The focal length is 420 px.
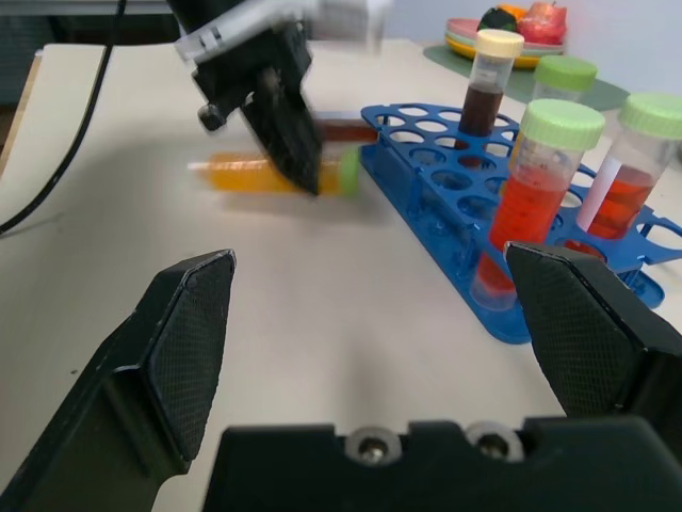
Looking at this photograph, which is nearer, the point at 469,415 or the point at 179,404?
the point at 179,404

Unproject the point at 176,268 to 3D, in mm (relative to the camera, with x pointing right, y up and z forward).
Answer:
(-30, -2, 79)

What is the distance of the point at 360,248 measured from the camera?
0.280 meters

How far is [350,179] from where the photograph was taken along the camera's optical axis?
0.296 metres

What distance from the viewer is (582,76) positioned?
24.7cm

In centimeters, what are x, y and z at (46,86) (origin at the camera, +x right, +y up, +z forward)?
(-31.9, 18.6, 45.9)

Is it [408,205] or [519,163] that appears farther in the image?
[408,205]

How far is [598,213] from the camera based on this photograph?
0.236 m

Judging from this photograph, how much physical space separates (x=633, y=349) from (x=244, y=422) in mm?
153

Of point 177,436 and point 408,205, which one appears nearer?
point 177,436

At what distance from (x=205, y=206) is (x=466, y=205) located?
7.07 inches

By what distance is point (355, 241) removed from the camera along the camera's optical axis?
285 millimetres

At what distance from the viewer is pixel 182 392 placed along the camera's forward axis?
70 mm

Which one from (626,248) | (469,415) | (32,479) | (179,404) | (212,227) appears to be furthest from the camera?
(212,227)

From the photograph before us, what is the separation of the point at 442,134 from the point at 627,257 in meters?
0.161

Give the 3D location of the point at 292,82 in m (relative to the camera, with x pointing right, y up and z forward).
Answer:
(-0.025, 0.101, 0.245)

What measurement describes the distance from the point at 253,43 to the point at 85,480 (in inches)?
8.80

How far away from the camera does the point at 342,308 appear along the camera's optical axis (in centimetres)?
23.5

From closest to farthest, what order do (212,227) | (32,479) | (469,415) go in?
(32,479) < (469,415) < (212,227)

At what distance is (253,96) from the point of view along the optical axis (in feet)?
0.799

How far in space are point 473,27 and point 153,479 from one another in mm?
774

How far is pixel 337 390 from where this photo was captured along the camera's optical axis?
0.636ft

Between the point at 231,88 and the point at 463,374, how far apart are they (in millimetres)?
202
